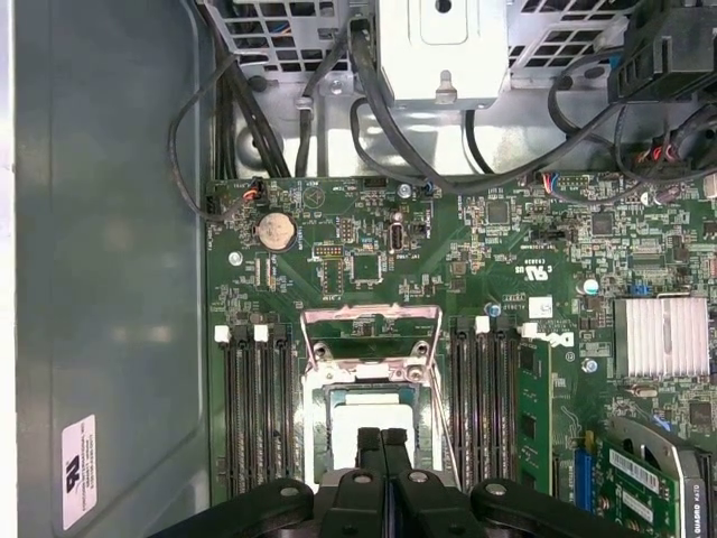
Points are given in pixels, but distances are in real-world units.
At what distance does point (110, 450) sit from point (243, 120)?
0.189 metres

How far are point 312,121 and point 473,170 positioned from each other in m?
0.099

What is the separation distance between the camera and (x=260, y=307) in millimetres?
247

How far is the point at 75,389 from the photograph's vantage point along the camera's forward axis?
13.5 centimetres

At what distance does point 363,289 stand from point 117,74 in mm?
149

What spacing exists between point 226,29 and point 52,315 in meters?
0.155

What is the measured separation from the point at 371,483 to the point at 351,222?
0.519 feet

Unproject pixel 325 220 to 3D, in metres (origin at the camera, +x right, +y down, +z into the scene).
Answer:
(-0.017, -0.030, 0.247)

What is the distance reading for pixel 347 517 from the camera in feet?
0.303

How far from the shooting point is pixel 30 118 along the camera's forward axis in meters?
0.107

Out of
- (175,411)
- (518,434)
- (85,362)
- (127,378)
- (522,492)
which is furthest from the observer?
(518,434)

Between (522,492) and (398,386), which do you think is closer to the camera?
(522,492)

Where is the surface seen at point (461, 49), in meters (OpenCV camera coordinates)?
(0.039, -0.084, 0.165)

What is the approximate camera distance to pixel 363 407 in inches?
9.32

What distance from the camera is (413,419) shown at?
0.238 metres

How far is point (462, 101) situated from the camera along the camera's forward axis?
0.558ft

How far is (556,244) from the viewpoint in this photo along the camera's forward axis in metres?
0.246

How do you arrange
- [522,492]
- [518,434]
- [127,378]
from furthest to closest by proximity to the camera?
[518,434] → [127,378] → [522,492]

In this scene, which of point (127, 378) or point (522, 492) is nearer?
point (522, 492)

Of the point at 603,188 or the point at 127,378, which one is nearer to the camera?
the point at 127,378

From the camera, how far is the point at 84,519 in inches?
5.47

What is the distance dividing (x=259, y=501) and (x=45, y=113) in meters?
0.112

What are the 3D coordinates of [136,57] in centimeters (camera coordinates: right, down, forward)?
(-8.8, -8.6, 17.6)
